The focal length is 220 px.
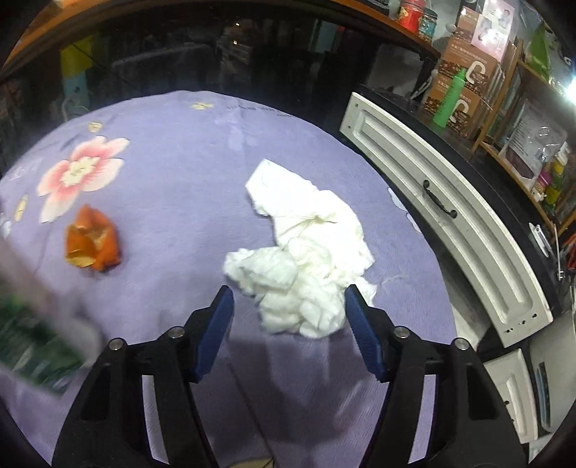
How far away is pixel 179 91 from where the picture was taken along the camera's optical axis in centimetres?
34.0

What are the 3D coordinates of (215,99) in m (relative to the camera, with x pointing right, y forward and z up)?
(-0.127, 0.320, 0.233)

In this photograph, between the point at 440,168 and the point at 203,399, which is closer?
the point at 203,399

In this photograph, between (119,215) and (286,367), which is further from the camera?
(119,215)

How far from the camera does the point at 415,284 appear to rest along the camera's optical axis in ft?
0.524

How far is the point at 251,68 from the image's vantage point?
115.4cm

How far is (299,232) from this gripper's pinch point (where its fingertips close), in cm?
4.1

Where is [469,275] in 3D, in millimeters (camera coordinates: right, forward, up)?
(399, 359, -95)

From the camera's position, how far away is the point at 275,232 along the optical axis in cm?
15.5

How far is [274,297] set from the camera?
11.3 centimetres

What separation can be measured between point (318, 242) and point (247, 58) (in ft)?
5.352

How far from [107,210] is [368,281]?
232 millimetres

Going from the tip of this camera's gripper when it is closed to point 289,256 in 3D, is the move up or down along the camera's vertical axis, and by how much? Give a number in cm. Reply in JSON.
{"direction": "up", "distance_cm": 2.3}

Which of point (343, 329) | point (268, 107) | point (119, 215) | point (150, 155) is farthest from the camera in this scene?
point (268, 107)

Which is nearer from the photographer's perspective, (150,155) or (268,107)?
(150,155)

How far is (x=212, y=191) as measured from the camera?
184 millimetres

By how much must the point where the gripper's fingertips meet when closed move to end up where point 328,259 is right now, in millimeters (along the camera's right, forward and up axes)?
(24, 4, 20)

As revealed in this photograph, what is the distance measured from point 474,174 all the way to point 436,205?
0.392 ft

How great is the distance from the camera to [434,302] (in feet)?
0.498

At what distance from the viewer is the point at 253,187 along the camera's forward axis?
6.76 inches

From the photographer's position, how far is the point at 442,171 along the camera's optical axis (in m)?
0.379

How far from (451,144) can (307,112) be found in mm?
1059

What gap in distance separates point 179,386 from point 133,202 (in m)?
0.173

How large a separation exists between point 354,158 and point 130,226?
0.256m

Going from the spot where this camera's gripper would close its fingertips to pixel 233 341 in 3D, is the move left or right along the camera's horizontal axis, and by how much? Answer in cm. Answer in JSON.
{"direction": "left", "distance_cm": 3.3}

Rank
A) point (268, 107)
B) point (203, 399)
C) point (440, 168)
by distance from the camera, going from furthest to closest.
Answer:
point (440, 168)
point (268, 107)
point (203, 399)

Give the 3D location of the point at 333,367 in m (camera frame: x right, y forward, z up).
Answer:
(0.027, 0.115, -0.082)
